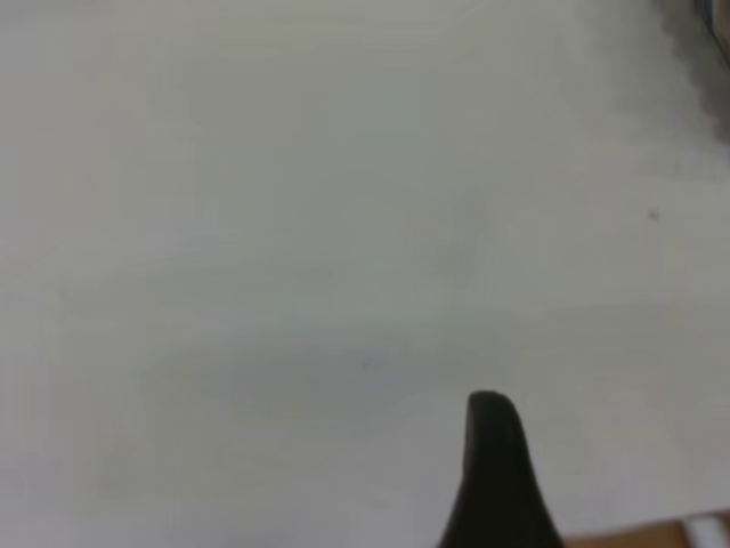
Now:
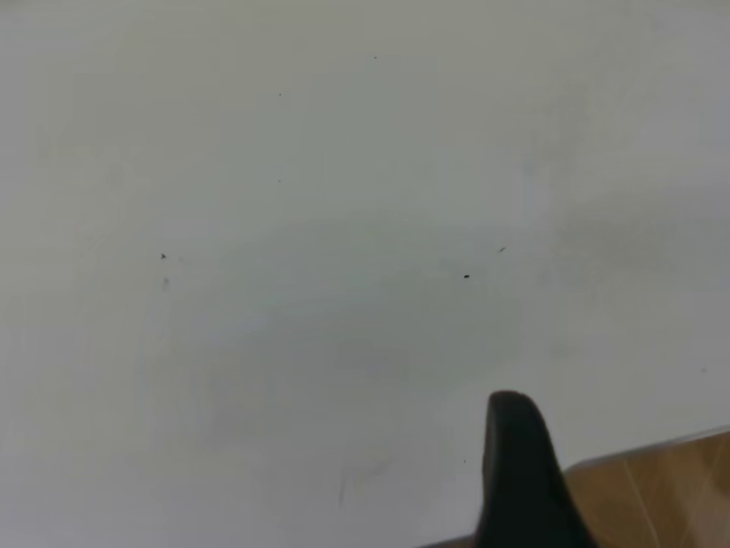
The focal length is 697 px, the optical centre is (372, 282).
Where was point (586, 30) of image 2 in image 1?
[502, 148]
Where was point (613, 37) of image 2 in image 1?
[524, 157]
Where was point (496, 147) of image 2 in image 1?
[409, 243]
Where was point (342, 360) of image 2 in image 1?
[238, 427]
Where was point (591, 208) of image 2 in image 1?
[486, 309]
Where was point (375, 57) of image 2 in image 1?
[310, 144]
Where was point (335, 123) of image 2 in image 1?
[265, 200]
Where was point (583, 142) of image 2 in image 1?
[487, 248]
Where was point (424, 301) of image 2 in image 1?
[324, 379]
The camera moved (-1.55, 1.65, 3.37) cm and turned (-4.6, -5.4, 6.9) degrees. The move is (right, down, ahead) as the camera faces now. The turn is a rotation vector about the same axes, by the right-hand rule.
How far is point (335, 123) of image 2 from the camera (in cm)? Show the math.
Same point in image 1: (265, 200)
Lens distortion: small
Corrected for the turn = (265, 200) rotated by (4.6, 5.4, -6.9) degrees = (318, 153)
Shift in y = 153 - 123 = 30 px
Pixels from centre = 153 - 282 = -129 px
Depth = (focal length * move down - pixels from centre * move ahead) / shift = (697 * 1.65 - (-129) * 3.37) / 30 = (1150.05 - (-434.73)) / 30 = 1584.78 / 30 = 52.8 cm
